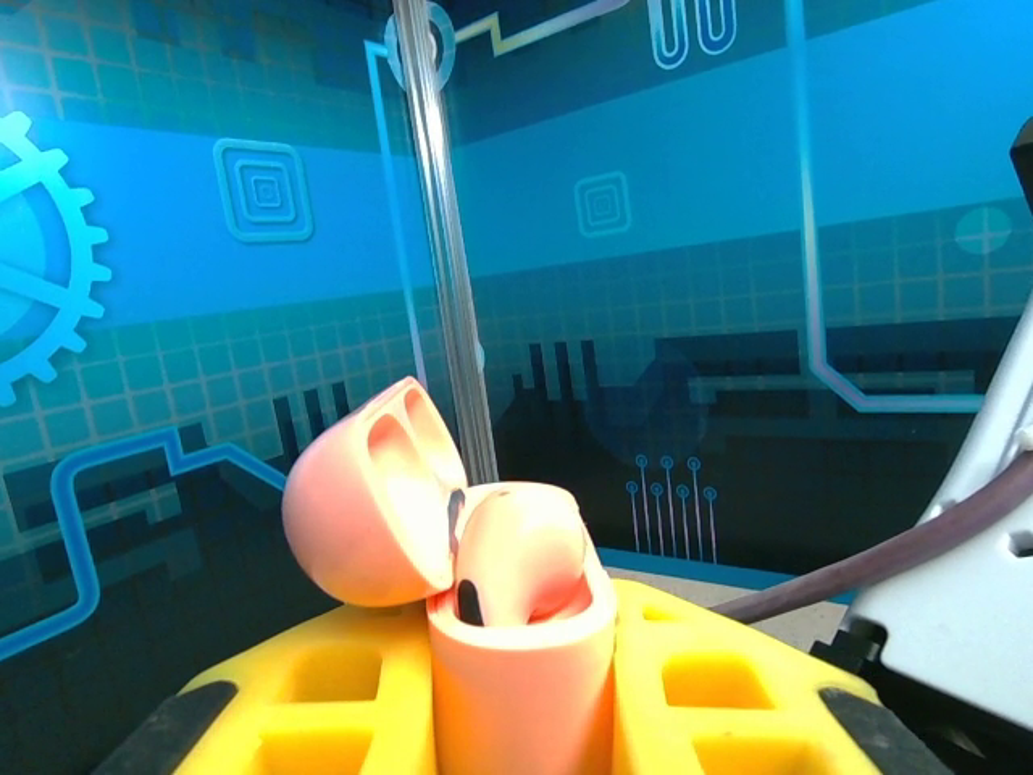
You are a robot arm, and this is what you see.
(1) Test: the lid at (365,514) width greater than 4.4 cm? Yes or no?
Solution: no
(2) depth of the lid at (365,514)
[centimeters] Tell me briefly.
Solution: Estimated at 6.0 cm.
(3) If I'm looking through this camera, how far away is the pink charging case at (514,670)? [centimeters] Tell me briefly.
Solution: Around 6.3 cm.
